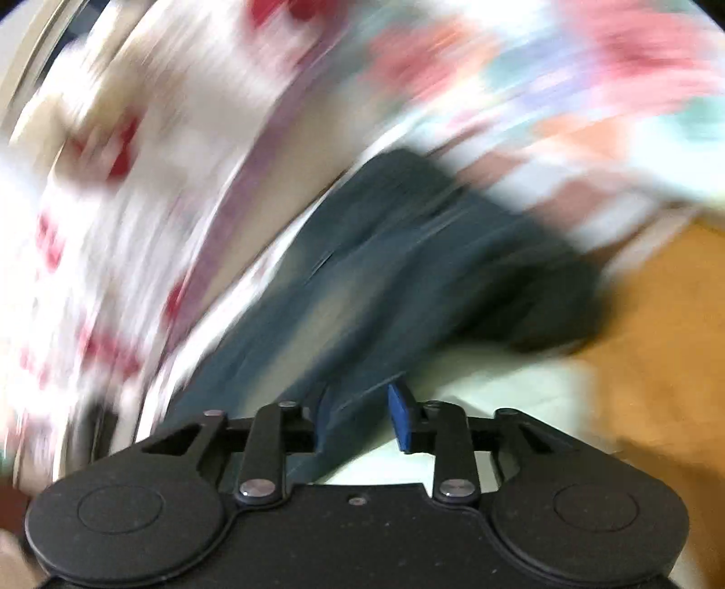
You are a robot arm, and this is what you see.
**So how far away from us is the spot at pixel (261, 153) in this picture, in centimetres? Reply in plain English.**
Along the camera's viewing axis, the spot at pixel (261, 153) is 56.1 centimetres out.

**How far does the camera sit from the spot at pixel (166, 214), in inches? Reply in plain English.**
Seen from the camera, the spot at pixel (166, 214) lies at a depth of 24.3 inches.

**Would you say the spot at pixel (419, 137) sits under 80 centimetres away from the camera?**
yes

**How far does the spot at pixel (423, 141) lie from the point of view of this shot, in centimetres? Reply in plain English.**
Seen from the camera, the spot at pixel (423, 141) lies at a depth of 46.7 centimetres.

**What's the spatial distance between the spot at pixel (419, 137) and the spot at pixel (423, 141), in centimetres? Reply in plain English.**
Going straight from the spot at pixel (419, 137) to the spot at pixel (423, 141) covers 2.1 centimetres.

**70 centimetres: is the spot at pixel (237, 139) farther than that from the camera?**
no

